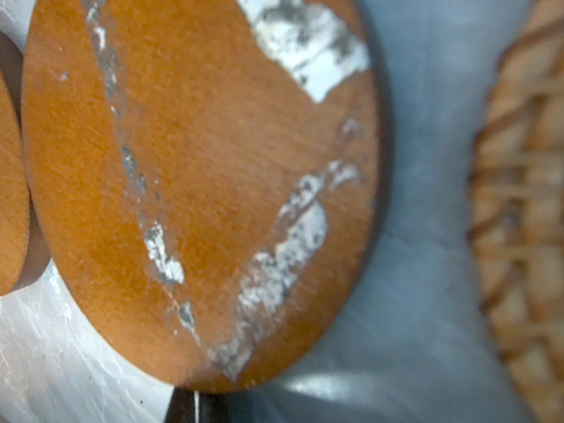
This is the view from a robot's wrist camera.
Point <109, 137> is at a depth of 8.0 cm.
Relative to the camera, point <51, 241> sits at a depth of 10.1 cm.
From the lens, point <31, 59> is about 8.9 cm away.
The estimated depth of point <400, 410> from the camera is 7.5 cm.
